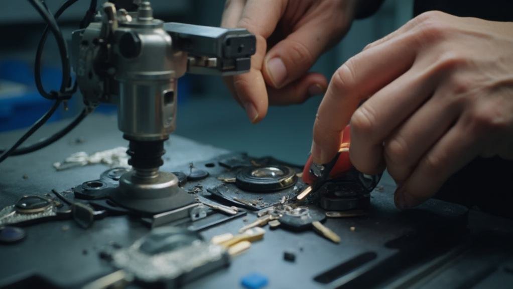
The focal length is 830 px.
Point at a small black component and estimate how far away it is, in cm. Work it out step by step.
Location: (265, 178)
Edges: (235, 180), (296, 176)
Size in pixels = sqrt((296 - 235)^2 + (180 - 176)^2) = 61 px
True size: about 3.8 cm
Distance from the camera = focal length * true size / size in pixels = 830 * 3.8 / 61 = 51.7 cm
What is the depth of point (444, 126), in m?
0.46
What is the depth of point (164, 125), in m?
0.46
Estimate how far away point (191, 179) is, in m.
0.53
